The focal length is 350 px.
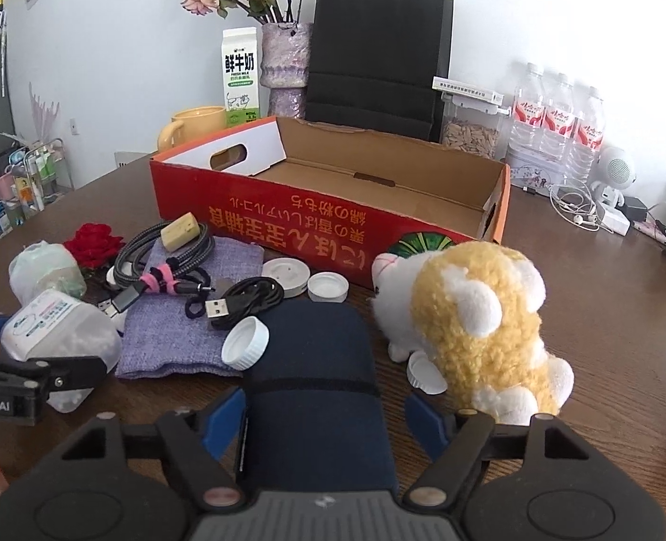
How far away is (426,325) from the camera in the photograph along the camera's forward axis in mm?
150

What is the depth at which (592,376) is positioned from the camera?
205mm

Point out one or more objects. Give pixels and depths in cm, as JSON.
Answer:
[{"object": "lilac cloth", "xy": [175, 329], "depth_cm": 20.3}, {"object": "red box", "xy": [326, 225], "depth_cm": 25.5}, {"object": "dark case", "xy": [321, 386], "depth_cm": 14.6}, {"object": "plush toy", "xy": [477, 320], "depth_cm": 12.7}, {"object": "dark wooden table", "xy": [585, 273], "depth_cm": 32.6}]

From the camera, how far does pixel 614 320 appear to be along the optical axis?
0.261 metres

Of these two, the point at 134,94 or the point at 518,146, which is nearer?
the point at 518,146

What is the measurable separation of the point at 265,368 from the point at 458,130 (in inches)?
21.31

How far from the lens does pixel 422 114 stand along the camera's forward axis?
1.850 feet

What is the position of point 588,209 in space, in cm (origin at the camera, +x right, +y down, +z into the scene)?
(42.4, -11.5, 46.7)

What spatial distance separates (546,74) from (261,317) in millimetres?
663

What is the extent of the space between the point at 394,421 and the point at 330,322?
0.066 metres

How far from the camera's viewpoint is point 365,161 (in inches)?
17.79

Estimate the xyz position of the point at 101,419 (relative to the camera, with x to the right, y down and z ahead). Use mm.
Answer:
(-61, 37, 71)

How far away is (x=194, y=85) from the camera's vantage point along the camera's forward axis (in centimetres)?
87.3

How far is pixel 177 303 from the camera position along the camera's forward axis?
0.221 m

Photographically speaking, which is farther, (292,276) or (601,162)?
(601,162)

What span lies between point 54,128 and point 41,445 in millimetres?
2021

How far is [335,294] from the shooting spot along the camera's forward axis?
0.250m

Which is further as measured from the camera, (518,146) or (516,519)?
(518,146)
